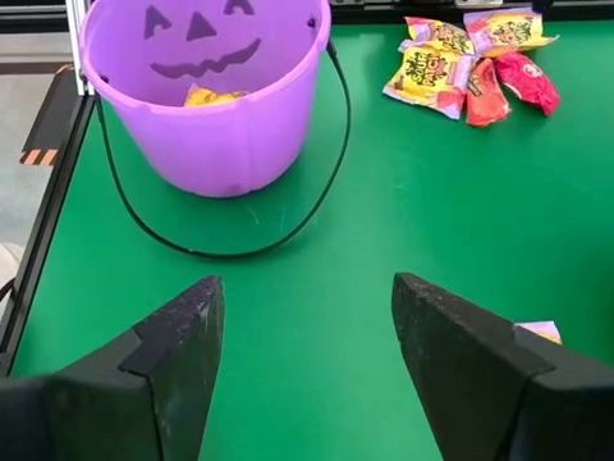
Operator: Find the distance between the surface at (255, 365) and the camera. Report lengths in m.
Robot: 0.301
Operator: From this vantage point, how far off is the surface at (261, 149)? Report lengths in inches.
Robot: 11.6
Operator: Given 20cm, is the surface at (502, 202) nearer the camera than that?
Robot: No.
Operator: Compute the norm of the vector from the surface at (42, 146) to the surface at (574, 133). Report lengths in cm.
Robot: 155.8
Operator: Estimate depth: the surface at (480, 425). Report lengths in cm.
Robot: 7.3
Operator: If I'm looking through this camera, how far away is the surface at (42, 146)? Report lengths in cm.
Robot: 139.1
